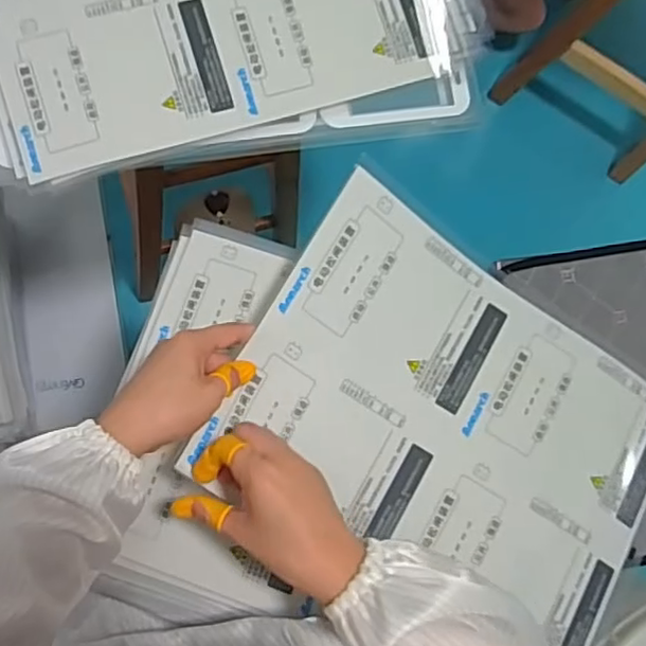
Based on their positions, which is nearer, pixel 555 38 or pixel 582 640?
pixel 582 640

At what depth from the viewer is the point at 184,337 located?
0.456 meters

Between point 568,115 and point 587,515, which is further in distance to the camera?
point 568,115

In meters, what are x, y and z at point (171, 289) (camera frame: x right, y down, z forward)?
(-0.131, -0.028, 0.561)

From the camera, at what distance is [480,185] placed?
1438mm

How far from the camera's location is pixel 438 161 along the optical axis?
1.419 metres

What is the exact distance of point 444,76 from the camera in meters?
0.611

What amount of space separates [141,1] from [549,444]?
506mm

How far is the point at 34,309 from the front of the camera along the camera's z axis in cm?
110.1

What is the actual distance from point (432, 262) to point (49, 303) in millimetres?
787

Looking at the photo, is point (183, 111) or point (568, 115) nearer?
point (183, 111)

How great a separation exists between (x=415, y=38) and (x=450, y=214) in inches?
34.35

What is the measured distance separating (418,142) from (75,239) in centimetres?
69.0

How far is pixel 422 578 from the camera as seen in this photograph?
1.334 ft

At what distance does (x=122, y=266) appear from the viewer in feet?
3.853

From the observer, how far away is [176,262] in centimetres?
56.7

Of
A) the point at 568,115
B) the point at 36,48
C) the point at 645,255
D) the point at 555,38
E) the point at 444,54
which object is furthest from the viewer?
the point at 568,115

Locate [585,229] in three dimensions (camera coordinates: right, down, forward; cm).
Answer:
(54.2, -18.9, 148.5)

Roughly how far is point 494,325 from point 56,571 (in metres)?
0.396

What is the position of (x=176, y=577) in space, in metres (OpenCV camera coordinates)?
(-0.115, 0.200, 0.493)

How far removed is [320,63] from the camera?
586 mm

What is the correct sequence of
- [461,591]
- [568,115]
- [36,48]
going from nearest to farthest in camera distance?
1. [461,591]
2. [36,48]
3. [568,115]

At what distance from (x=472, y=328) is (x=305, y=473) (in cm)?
21.7
